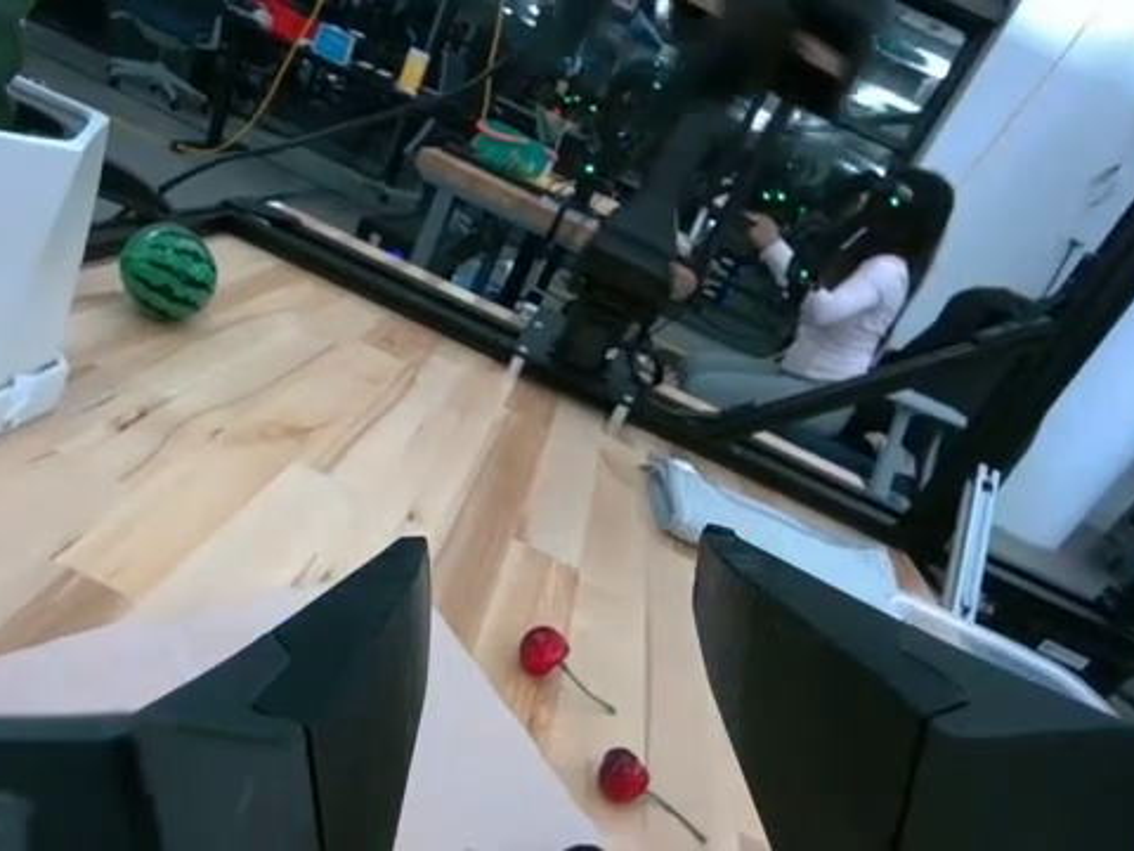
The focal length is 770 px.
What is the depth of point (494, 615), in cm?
38.8
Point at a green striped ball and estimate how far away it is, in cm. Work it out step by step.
Pixel: (168, 270)
Endpoints: (138, 230), (199, 311)
Span in the image = sqrt((199 - 138)^2 + (311 - 230)^2) = 101 px
Actual span ≈ 6.5 cm
Distance = focal length * actual span / span in the image = 770 * 6.5 / 101 = 49.6 cm
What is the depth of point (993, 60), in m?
3.583
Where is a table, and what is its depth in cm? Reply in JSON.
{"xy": [256, 509], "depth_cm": 38.4}
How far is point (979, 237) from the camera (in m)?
3.738
